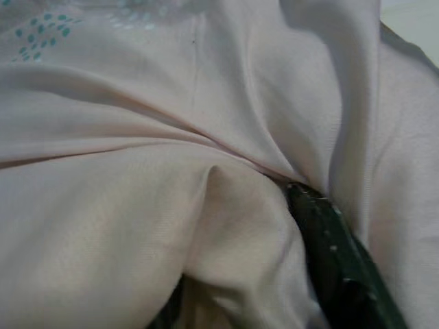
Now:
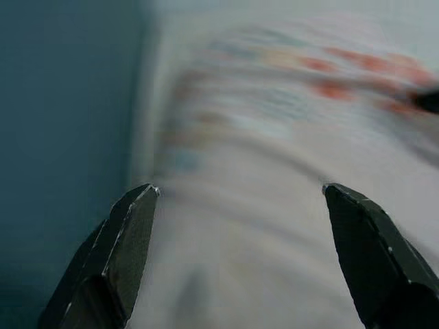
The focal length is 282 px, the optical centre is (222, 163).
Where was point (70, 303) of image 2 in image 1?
on the gripper
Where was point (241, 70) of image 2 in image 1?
out of view
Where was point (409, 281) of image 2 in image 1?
on the gripper
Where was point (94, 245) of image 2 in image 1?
on the gripper
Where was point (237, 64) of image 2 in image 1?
out of view
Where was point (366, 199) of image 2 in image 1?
on the gripper
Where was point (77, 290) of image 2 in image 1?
on the gripper
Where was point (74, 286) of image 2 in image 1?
on the gripper
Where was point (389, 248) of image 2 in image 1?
on the gripper
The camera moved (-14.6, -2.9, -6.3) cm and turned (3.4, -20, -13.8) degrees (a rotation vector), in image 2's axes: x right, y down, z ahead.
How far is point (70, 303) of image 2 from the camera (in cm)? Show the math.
In image 1: it moves with the camera, so can't triangulate
Depth by eye ≈ 6.1 cm
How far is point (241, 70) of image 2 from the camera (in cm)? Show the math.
In image 1: out of view, so can't triangulate
Depth by eye ≈ 39.4 cm
